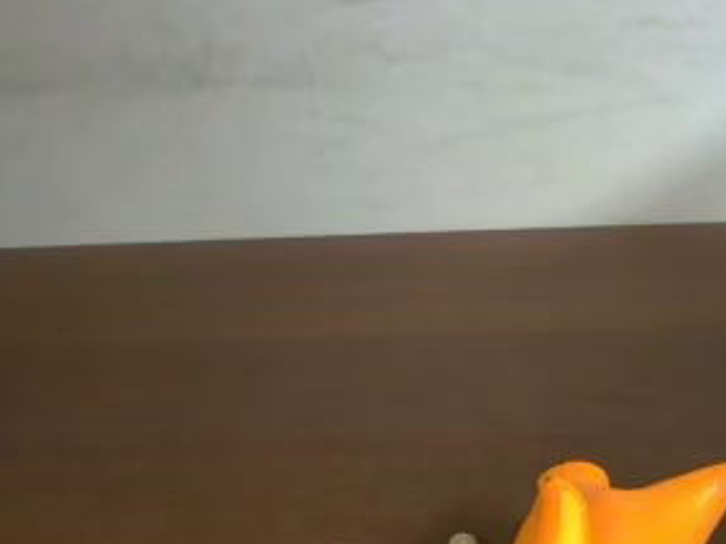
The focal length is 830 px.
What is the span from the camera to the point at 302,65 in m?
0.586

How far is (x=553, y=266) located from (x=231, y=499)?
0.942ft

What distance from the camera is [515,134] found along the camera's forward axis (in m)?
0.593

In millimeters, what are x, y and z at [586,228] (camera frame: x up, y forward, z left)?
(32, 614, -167)

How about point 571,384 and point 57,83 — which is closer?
point 571,384

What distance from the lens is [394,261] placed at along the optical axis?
0.588m

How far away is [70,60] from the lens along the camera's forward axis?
1.959 feet

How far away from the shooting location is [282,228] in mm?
638

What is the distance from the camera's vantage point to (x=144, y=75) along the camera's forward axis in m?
0.598

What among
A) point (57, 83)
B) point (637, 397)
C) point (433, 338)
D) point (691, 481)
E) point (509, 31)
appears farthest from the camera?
point (57, 83)

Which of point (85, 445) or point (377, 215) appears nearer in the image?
point (85, 445)

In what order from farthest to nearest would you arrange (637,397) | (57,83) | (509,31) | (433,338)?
(57,83) → (509,31) → (433,338) → (637,397)

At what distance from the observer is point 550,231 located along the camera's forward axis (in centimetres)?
61.5

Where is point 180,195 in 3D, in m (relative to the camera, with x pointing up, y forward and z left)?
(0.056, 0.633, 0.135)

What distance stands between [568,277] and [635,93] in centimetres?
14.0

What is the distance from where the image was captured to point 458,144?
1.965ft

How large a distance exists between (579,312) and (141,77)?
1.118ft

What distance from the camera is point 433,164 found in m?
0.607

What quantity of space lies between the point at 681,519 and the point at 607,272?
305mm

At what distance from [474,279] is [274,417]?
0.616 feet

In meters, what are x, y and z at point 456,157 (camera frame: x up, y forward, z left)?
(0.082, 0.604, -0.068)

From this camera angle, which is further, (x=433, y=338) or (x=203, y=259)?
(x=203, y=259)

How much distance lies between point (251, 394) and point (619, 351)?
0.206 meters
